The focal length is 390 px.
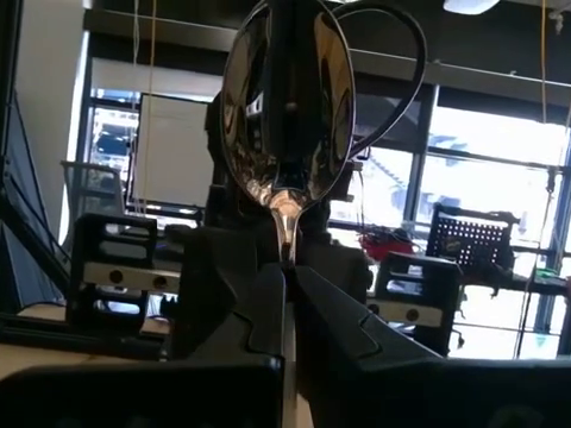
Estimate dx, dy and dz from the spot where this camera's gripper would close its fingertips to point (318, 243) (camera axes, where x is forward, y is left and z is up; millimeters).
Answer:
(69, -12, 5)

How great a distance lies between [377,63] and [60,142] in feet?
9.302

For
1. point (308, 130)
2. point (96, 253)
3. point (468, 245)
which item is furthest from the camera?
point (468, 245)

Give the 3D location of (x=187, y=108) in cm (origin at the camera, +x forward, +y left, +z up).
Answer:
(329.3, 85.5, 91.5)

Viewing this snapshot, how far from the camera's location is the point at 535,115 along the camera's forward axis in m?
3.669

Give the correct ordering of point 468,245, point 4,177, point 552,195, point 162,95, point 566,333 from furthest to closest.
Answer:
1. point 552,195
2. point 162,95
3. point 566,333
4. point 468,245
5. point 4,177

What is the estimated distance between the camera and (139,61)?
336.8 cm

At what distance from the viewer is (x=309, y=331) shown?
80 mm

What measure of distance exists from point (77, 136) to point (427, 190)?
3.202 metres

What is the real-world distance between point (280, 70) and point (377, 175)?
3.654m

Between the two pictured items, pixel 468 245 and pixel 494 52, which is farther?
pixel 494 52

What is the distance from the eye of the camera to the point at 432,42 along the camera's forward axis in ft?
11.419

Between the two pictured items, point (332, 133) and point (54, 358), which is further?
point (54, 358)

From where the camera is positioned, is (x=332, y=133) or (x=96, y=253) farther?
(x=96, y=253)

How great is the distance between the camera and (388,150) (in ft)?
11.951

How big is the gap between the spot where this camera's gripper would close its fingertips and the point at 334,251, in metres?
0.067

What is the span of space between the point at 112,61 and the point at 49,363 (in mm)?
3405

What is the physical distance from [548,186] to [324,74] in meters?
4.319

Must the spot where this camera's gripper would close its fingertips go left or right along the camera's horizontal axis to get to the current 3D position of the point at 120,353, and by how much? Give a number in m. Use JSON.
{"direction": "left", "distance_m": 0.273}

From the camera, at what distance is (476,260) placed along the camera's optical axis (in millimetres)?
2316

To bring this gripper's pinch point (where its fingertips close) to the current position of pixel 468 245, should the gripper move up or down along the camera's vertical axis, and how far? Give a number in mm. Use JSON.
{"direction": "down", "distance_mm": 165}

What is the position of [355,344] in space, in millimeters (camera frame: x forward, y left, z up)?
(64, -11, -21)

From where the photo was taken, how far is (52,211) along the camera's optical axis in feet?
10.155

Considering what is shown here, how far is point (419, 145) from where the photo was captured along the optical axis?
3.636 metres

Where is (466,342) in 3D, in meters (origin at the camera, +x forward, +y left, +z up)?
(3.294, -1.505, -1.076)

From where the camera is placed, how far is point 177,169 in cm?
331.4

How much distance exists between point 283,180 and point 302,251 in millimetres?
58
